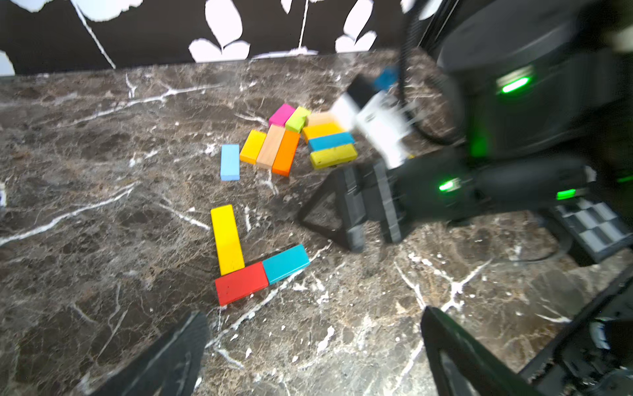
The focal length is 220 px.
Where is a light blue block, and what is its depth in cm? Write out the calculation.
Location: (288, 261)
Endpoints: (265, 273), (307, 254)
Apparent size = sqrt((307 - 265)^2 + (273 - 254)^2) = 46 px
Actual size: about 5.9 cm
Distance = focal length * actual size / apparent size = 220 * 5.9 / 46 = 28.2 cm
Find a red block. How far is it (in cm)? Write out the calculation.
Location: (247, 281)
Endpoints: (235, 271), (246, 295)
Apparent size = sqrt((246 - 235)^2 + (295 - 271)^2) = 26 px
Actual size: about 3.1 cm
Distance = focal length * actual size / apparent size = 220 * 3.1 / 26 = 26.2 cm
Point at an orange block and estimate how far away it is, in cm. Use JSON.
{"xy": [284, 157], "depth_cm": 39.2}
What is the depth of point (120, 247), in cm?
28.7
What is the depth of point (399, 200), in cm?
18.3
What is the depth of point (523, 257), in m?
0.389
